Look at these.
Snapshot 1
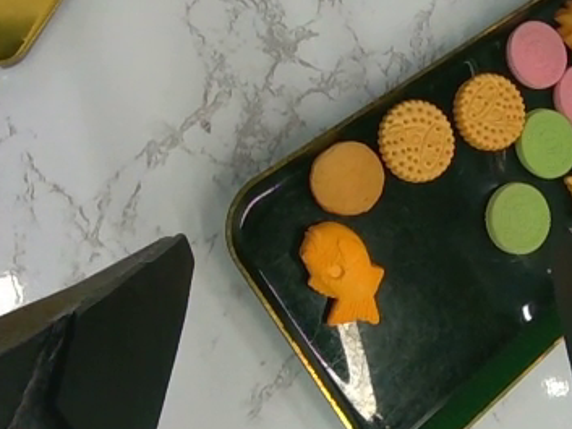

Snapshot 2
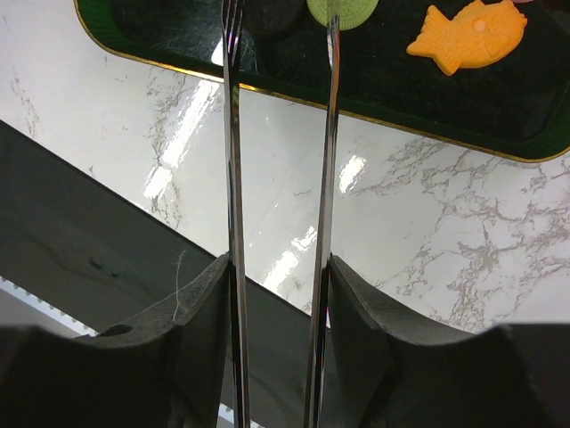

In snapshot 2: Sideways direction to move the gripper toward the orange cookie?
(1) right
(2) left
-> (1)
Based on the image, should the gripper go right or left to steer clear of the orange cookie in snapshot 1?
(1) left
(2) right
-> (1)
